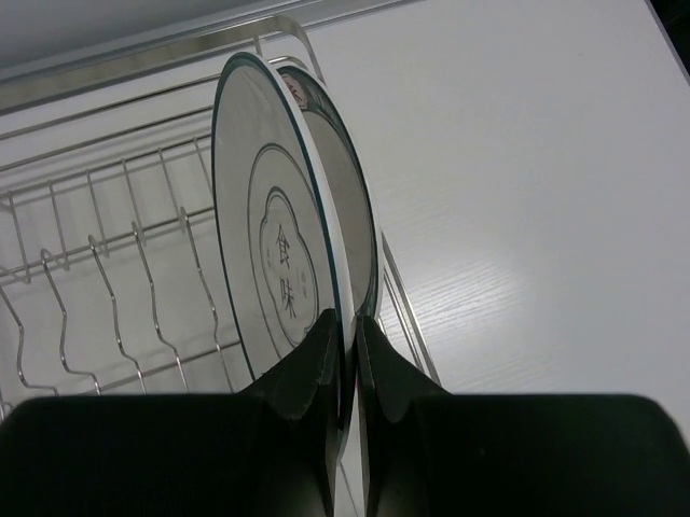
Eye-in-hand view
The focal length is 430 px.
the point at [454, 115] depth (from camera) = 39.9cm
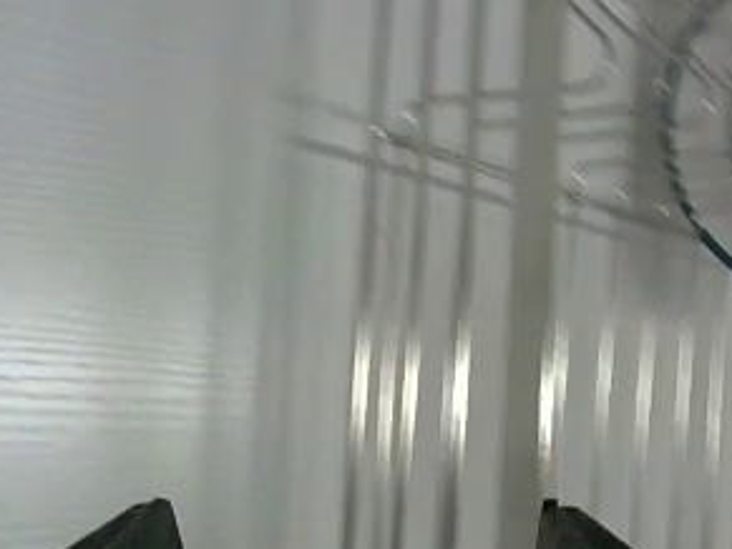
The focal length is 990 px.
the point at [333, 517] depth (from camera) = 33.3cm
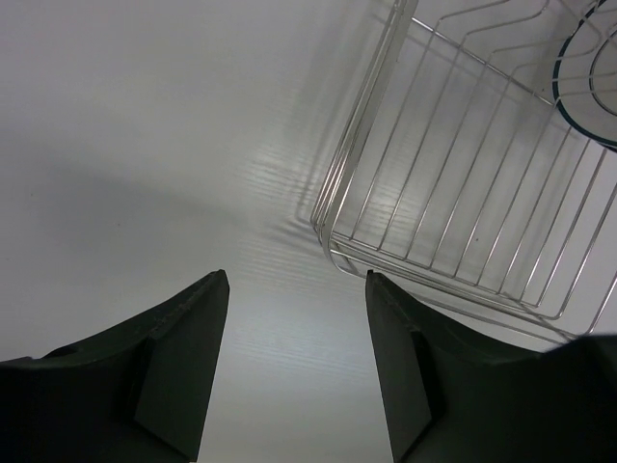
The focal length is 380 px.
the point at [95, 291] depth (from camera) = 30.9cm
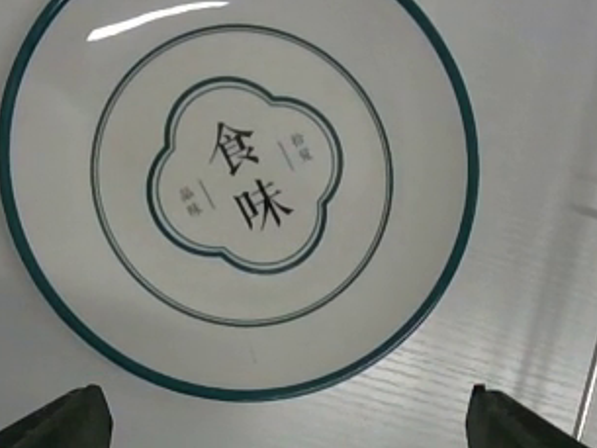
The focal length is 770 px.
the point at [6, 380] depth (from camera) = 28.3cm
